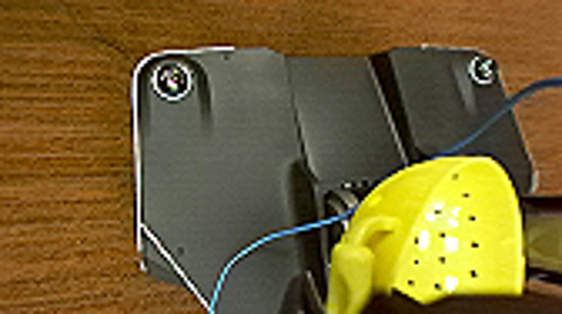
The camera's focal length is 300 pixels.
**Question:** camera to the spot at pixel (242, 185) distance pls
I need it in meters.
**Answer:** Close to 0.412 m.

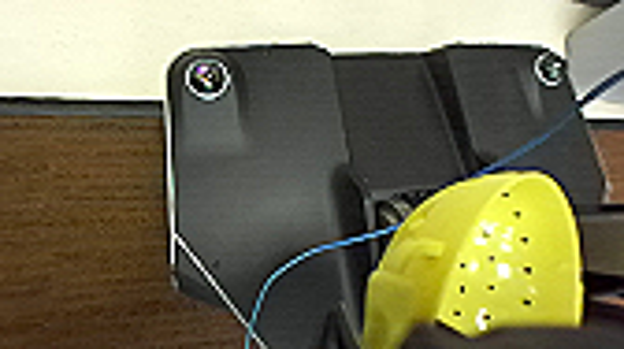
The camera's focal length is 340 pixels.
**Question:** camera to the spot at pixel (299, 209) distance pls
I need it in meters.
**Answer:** Close to 0.416 m.

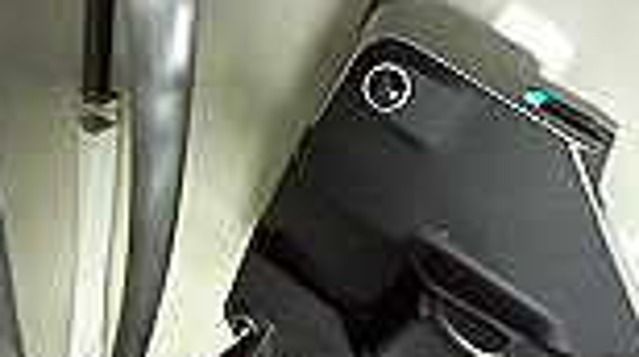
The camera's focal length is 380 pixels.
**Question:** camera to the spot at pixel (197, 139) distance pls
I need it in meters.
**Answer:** Close to 0.910 m.

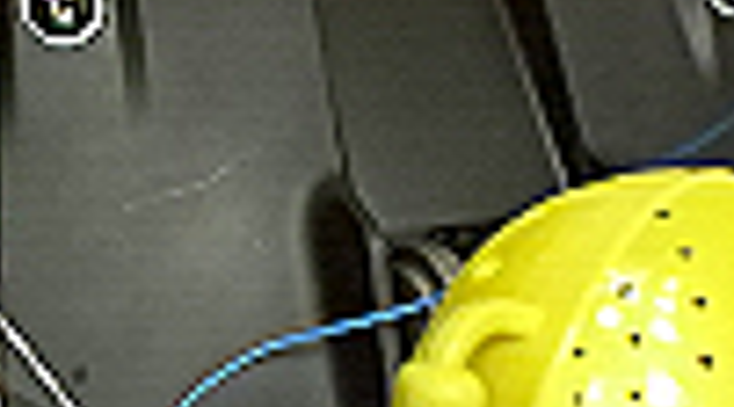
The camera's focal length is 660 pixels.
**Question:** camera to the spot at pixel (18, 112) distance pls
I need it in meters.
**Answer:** Close to 0.389 m.

